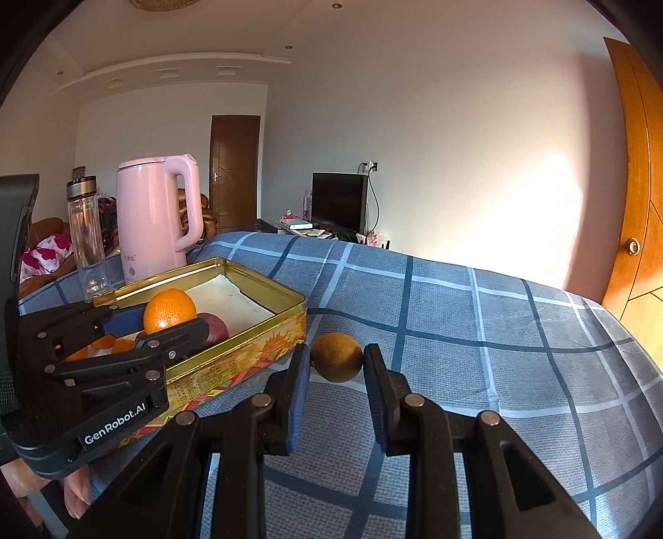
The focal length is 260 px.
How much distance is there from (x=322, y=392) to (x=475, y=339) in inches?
7.98

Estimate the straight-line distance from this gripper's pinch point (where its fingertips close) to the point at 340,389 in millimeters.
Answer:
105

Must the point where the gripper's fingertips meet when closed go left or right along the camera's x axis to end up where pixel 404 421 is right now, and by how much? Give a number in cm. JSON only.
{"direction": "right", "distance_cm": 2.1}

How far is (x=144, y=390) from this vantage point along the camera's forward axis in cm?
7.4

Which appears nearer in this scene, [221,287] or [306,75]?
[221,287]

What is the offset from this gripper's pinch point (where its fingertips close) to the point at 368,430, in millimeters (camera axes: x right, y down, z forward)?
(25, 78, 47)

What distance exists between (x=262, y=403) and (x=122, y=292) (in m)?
0.31

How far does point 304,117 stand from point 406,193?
1.87 m

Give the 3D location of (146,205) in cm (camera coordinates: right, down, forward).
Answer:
(-31.3, -13.3, 32.4)

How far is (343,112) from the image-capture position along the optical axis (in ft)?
6.34

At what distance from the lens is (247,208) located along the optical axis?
4.19 meters

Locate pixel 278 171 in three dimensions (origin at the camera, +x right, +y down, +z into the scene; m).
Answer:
(-0.812, -1.643, 3.380)

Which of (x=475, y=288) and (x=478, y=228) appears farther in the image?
(x=478, y=228)

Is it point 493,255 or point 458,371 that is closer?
point 458,371

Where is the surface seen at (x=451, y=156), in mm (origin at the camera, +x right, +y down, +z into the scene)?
(664, -732, 1207)

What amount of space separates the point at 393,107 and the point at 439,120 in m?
0.44

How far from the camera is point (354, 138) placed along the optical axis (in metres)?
1.88

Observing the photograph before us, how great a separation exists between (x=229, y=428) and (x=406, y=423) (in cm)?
5.4

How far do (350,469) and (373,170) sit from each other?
6.373ft

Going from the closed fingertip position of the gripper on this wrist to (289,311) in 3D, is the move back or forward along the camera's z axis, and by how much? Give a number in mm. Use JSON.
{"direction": "forward", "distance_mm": 117}

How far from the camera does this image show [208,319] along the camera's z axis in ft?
0.70

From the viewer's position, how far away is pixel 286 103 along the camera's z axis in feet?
9.48

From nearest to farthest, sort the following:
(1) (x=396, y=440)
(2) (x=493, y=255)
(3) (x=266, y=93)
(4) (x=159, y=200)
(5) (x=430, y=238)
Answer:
(1) (x=396, y=440) → (4) (x=159, y=200) → (2) (x=493, y=255) → (5) (x=430, y=238) → (3) (x=266, y=93)

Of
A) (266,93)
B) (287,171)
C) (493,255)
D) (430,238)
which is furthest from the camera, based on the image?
(266,93)

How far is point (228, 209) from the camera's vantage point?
400.6 centimetres

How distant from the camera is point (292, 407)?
0.245ft

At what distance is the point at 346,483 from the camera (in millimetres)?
132
